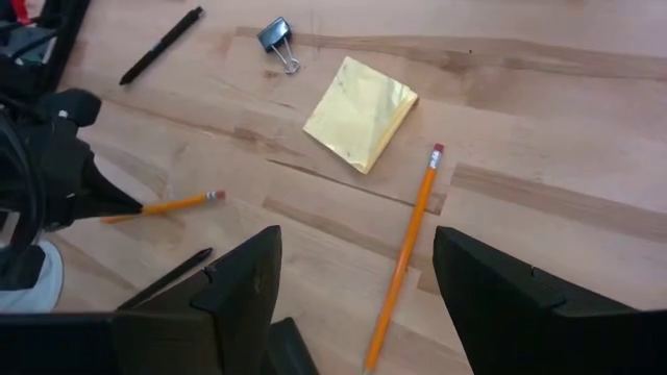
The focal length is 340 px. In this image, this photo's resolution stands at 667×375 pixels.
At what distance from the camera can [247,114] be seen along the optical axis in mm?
346

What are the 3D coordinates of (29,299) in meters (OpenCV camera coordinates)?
(-0.372, 0.141, 0.416)

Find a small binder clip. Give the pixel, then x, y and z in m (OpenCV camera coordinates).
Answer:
[277, 38], at (-0.053, -0.145, 0.333)

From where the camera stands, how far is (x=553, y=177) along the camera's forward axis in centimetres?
23.2

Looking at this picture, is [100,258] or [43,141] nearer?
[43,141]

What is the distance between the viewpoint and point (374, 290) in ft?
0.874

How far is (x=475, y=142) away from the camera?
256 millimetres

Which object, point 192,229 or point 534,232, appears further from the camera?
point 192,229

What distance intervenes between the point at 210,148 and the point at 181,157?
0.128 feet

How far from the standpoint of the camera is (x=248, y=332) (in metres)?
0.074

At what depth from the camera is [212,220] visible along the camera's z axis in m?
0.341

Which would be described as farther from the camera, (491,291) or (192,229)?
(192,229)

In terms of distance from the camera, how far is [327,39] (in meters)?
0.324

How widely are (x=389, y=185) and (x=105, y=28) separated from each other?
0.468 meters

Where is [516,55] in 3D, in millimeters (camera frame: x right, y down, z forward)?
(140, -98, 255)

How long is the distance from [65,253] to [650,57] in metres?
0.605

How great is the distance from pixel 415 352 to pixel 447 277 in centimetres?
18.2

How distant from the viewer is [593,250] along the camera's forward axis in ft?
0.710
